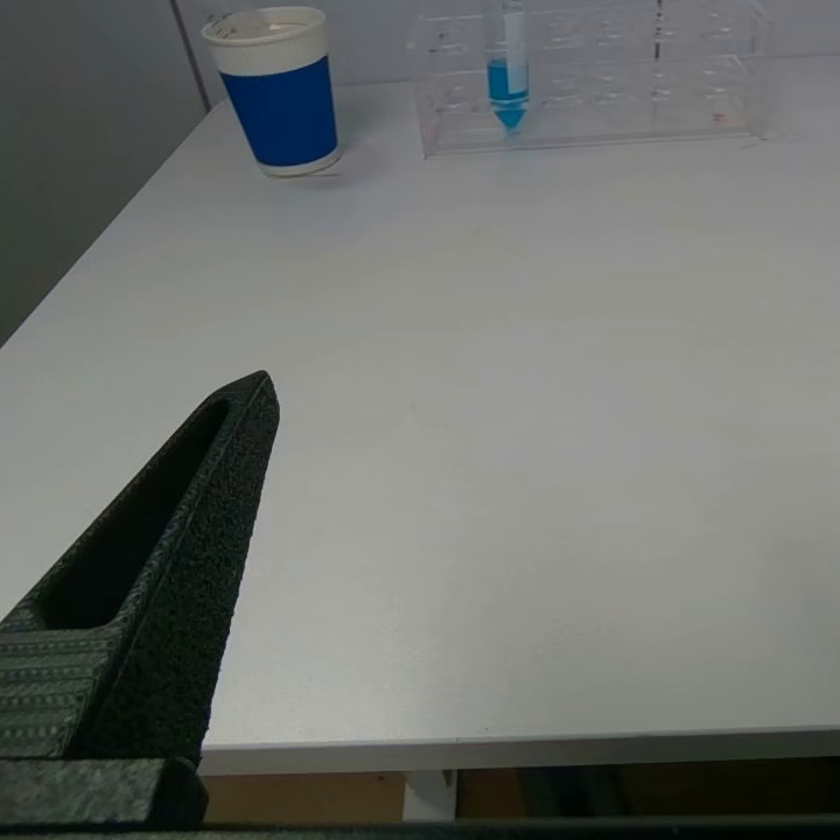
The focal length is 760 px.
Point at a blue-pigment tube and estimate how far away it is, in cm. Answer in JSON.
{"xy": [508, 70], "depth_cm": 51.0}
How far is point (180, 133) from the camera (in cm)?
75.6
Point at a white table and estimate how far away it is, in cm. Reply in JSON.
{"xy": [543, 443], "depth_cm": 30.1}
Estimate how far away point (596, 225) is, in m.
0.43
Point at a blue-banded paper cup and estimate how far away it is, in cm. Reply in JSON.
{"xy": [280, 86], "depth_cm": 47.5}
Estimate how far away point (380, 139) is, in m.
0.56
